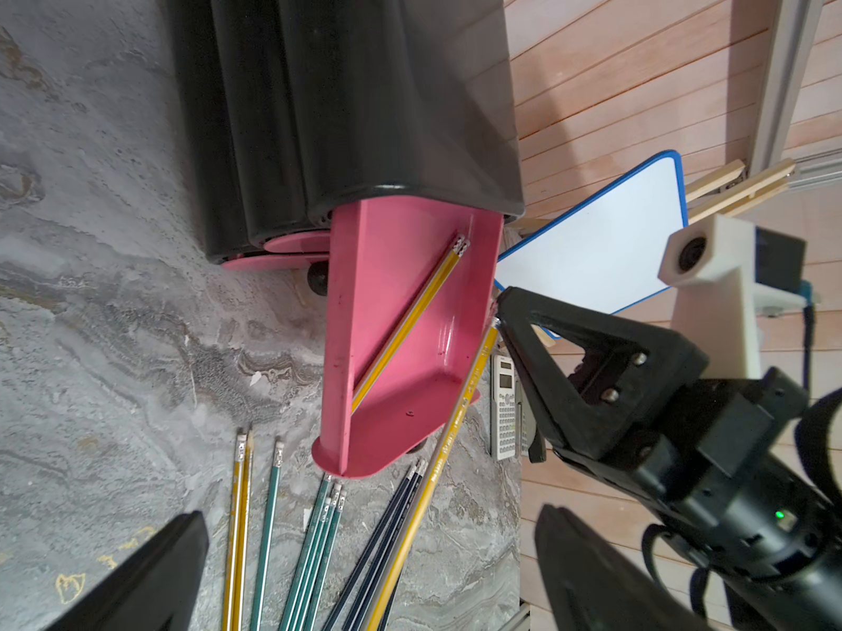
From the end effector fingertips to the yellow pencil at (x=459, y=246) it is 23 centimeters.
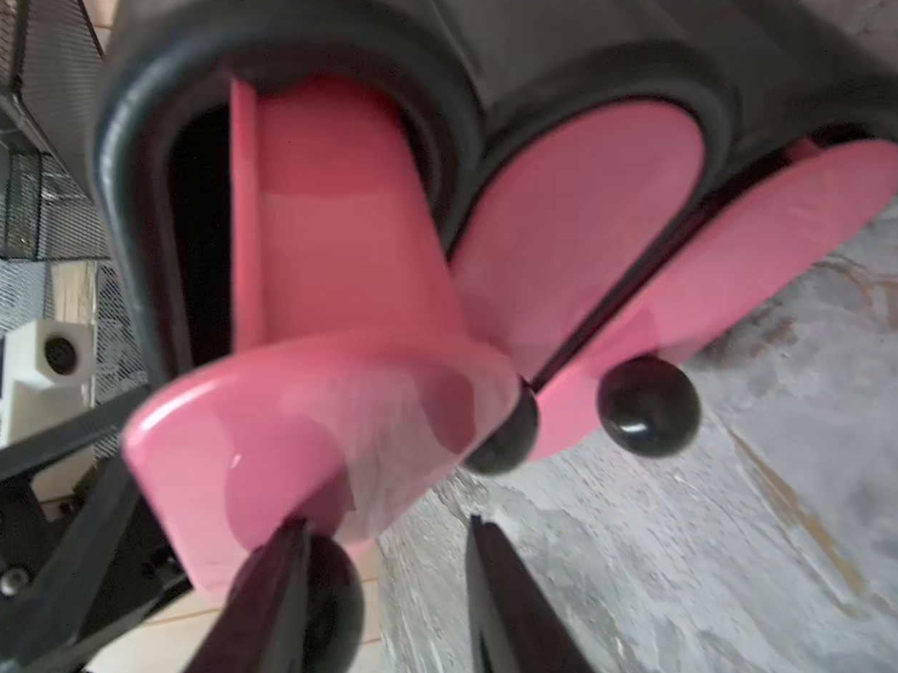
From the end effector fingertips to the round black knob at (x=645, y=397) it is 10 centimeters.
